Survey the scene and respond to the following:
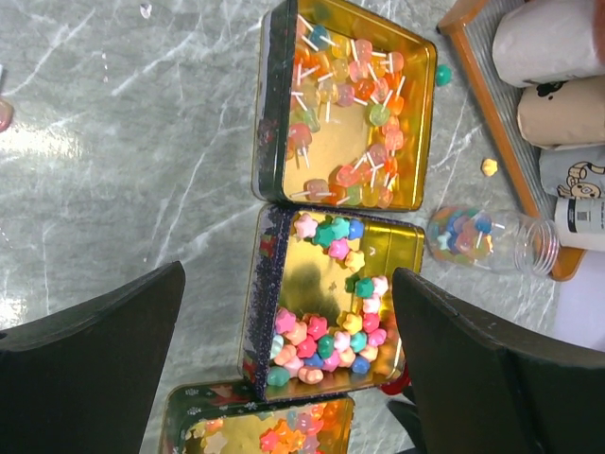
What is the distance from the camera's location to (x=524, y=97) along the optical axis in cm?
51.6

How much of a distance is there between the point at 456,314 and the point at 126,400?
9.2 cm

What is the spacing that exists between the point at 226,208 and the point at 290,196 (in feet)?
0.21

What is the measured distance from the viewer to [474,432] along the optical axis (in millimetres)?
79

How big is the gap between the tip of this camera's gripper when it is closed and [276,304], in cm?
15.8

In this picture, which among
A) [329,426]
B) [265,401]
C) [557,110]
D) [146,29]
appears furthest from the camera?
[557,110]

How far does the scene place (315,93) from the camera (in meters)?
0.35

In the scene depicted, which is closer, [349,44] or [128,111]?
[128,111]

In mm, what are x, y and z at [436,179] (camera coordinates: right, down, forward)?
(173, -64, 472)

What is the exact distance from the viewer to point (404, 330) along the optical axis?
0.13 metres

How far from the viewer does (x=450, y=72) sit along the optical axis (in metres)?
0.45

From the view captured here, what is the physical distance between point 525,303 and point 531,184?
0.21 meters

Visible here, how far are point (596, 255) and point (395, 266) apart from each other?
54.5 centimetres

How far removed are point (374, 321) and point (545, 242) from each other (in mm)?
203

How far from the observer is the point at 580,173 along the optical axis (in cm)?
52.5

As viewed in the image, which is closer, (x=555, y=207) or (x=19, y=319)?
(x=19, y=319)

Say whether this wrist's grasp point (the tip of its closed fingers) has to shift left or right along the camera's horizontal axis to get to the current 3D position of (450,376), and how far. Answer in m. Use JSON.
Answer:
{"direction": "right", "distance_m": 0.043}

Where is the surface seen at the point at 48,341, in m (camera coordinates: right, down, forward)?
(-0.050, 0.022, 0.072)

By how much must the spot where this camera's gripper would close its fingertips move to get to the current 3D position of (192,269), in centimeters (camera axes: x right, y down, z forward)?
(-8.7, 1.6, 16.7)

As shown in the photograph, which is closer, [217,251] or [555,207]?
[217,251]

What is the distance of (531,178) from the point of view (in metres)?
0.57

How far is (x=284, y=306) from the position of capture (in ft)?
1.20

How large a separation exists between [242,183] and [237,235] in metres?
0.05

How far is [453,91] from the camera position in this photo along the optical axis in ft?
1.54

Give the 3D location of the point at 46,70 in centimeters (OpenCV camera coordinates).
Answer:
(-17.2, -10.7, 24.7)

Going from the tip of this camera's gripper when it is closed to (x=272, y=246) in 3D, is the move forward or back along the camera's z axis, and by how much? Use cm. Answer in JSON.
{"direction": "forward", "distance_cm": 16.5}

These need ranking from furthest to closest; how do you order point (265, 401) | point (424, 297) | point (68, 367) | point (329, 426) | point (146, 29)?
point (329, 426) → point (265, 401) → point (146, 29) → point (424, 297) → point (68, 367)
